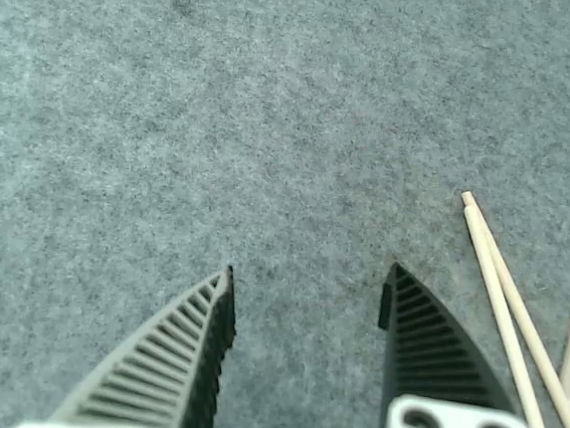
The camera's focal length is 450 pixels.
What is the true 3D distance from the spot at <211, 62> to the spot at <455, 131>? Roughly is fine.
11 cm.

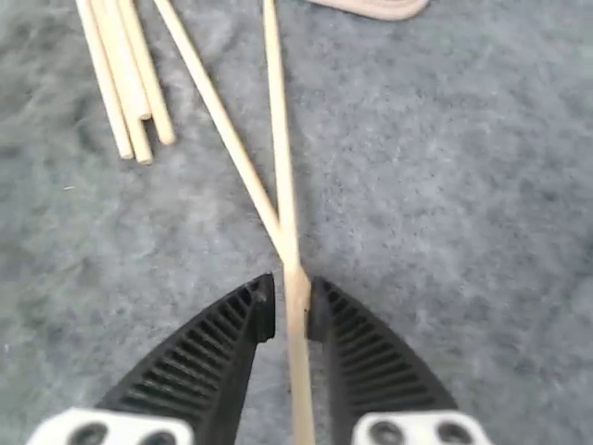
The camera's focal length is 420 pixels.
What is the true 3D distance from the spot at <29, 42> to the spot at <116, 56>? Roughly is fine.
4 cm.

